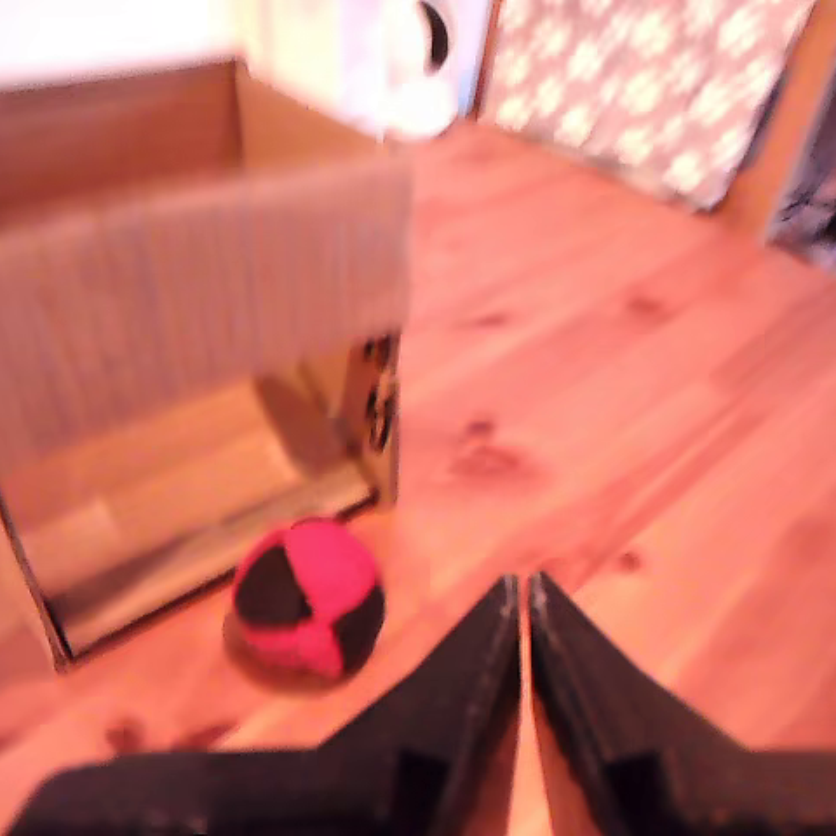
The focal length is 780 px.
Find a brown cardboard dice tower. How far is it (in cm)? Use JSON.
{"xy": [169, 251], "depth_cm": 21.9}
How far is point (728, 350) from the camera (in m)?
0.493
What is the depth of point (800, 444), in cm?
43.0
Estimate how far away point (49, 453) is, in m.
0.230
